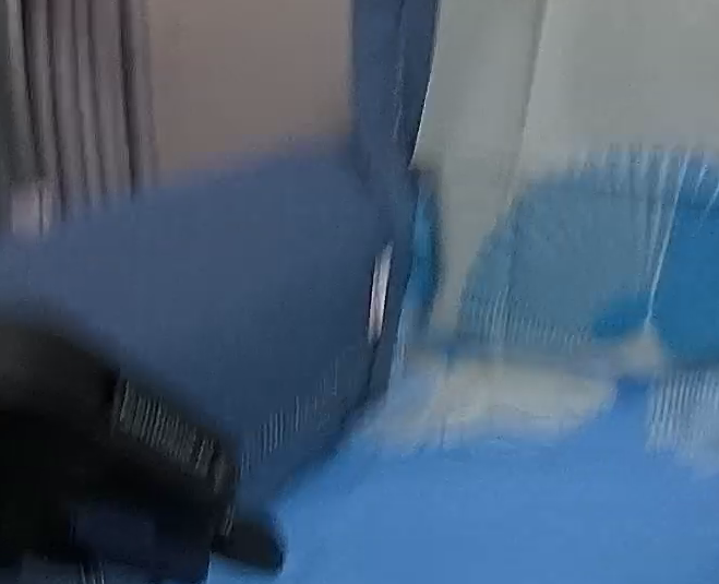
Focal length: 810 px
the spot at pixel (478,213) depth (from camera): 60.7 centimeters.
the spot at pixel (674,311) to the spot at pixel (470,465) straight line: 19.0 centimeters.
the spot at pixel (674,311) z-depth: 55.2 centimeters.
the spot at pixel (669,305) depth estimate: 55.3 centimeters.
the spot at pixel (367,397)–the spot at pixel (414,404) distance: 3.7 centimeters.
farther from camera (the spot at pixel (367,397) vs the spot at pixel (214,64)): The spot at pixel (214,64).
